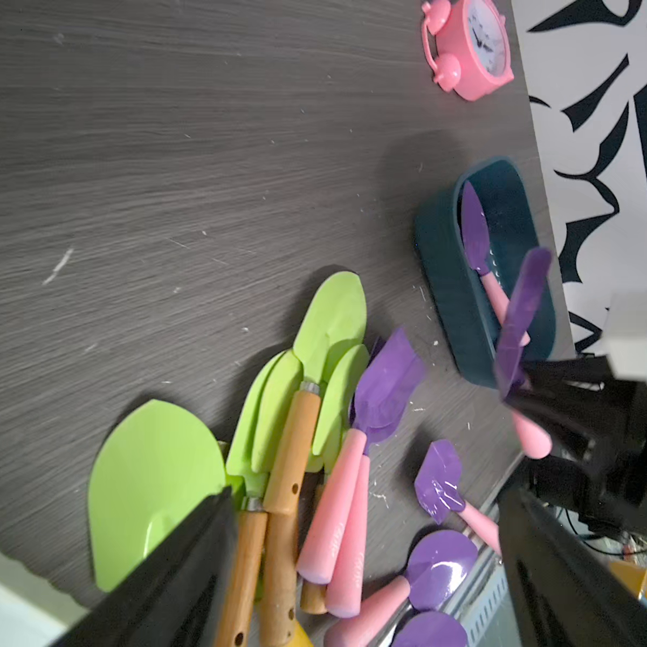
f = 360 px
What's the z-distance of the pink handle located at (317, 560) from the camera? Measure in mm. No need to be exact. Just the number. 240
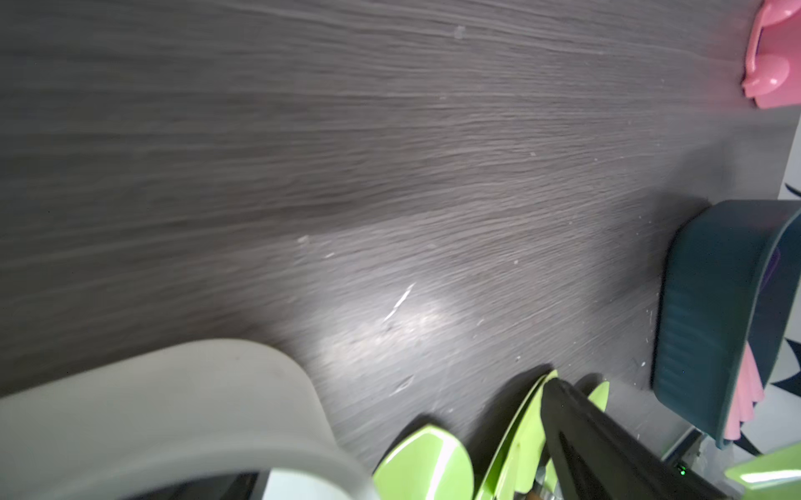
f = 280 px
What's the z-distance of the glossy lime-green shovel located at (426, 469) from the camera? Measure in mm. No need to be exact. Just the number. 163
